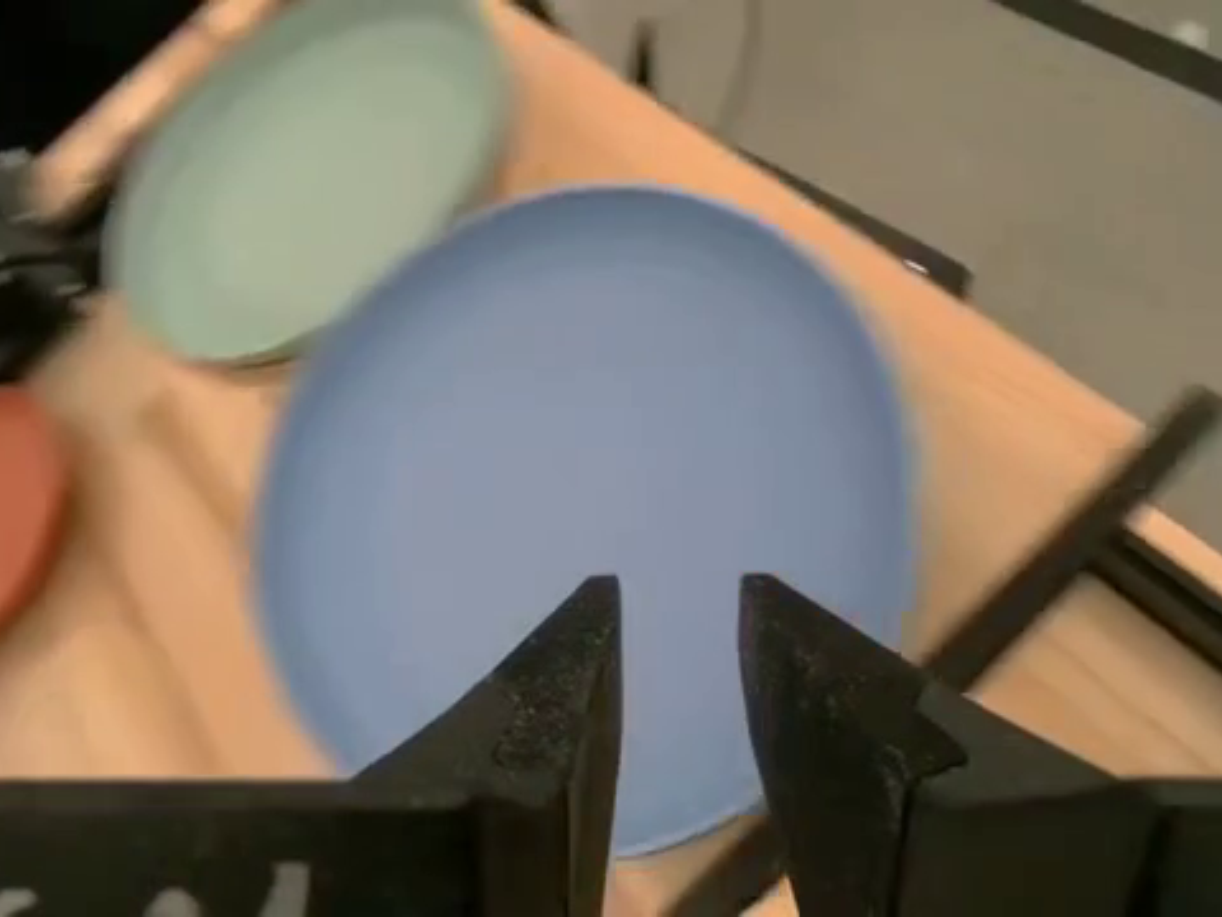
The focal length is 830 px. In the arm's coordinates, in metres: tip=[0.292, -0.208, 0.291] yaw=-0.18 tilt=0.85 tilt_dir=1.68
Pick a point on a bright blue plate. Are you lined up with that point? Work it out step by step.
Bright blue plate: at (568, 485)
Spot straight below the gripper: (840, 777)
Offset right in the image ≈ -0.070 m
Offset up in the image ≈ 0.085 m
Image right, in the arm's axes = (cos(yaw), sin(yaw)) = (cos(-0.18), sin(-0.18)) = (0.984, -0.179)
Image up, in the arm's axes = (-sin(yaw), cos(yaw)) = (0.179, 0.984)
Move = offset right × image right + offset up × image up = -0.070 × (0.984, -0.179) + 0.085 × (0.179, 0.984) = (-0.054, 0.096) m
New position = tip + move = (0.292, -0.208) + (-0.054, 0.096) = (0.238, -0.112) m
Distance to move = √((-0.054)² + 0.096²) = 0.110 m
Lined up (within 0.02 m)? 0.110 ≥ 0.02, so no
